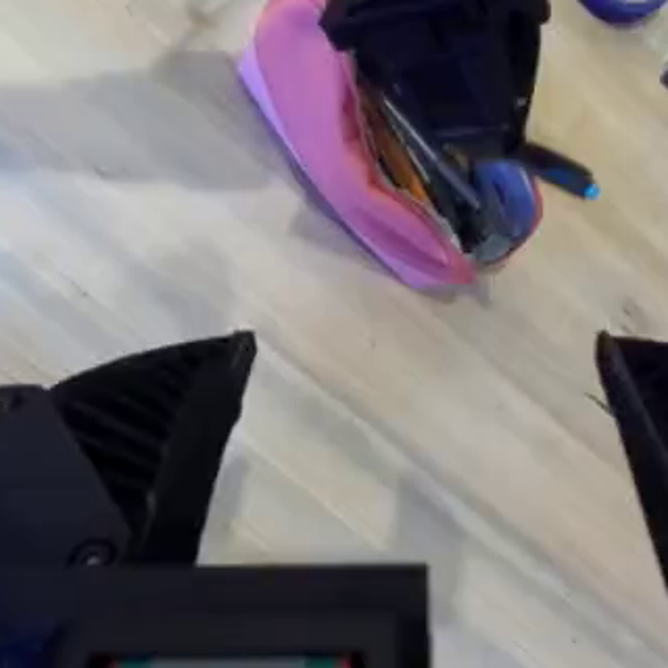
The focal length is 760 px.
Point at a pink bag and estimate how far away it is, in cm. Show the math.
Pixel: (295, 72)
Opposite edges: (269, 3), (420, 286)
Span in pixels = √((420 - 269)² + (286 - 3)²) = 321 px
Physical span ≈ 21.0 cm
Distance from the camera = focal length · physical span / span in pixels = 760 · 21.0 / 321 = 49.7 cm
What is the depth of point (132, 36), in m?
0.503
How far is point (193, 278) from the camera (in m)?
0.482
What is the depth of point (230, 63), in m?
0.522
